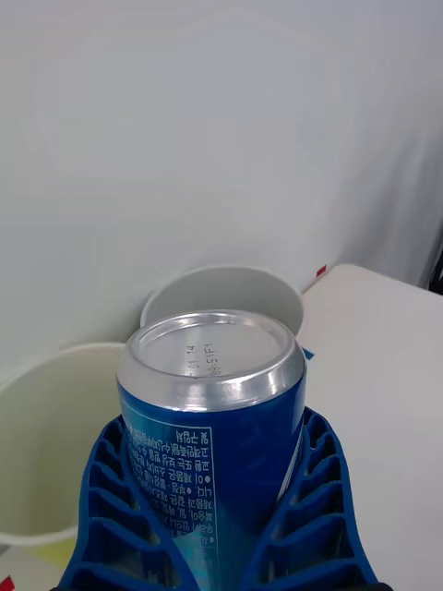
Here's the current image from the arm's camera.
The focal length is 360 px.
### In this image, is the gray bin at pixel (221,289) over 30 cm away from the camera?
Yes.

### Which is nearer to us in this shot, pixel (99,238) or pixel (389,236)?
Pixel (99,238).

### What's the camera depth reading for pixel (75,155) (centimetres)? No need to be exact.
Roughly 35 cm.

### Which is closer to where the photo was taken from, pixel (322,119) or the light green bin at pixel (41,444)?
The light green bin at pixel (41,444).

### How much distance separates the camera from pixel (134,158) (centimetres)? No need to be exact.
Roughly 40 cm.

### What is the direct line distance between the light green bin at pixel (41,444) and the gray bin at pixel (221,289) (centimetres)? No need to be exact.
Roughly 31 cm.

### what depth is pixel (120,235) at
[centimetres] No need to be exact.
Roughly 43 cm.

